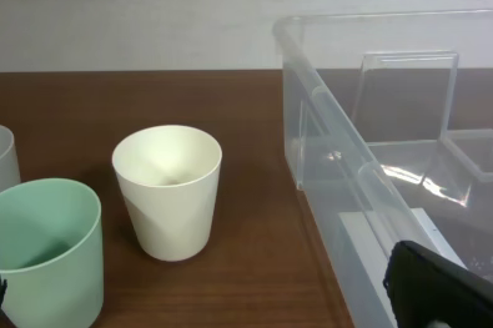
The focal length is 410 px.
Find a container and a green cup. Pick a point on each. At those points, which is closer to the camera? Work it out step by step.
Container: pixel (439, 100), depth ≈ 41.6 cm
Green cup: pixel (38, 222), depth ≈ 27.7 cm
Comparison: 27.7 < 41.6
Closer: green cup
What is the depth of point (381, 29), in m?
0.386
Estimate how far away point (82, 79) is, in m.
0.625
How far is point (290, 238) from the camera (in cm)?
33.0
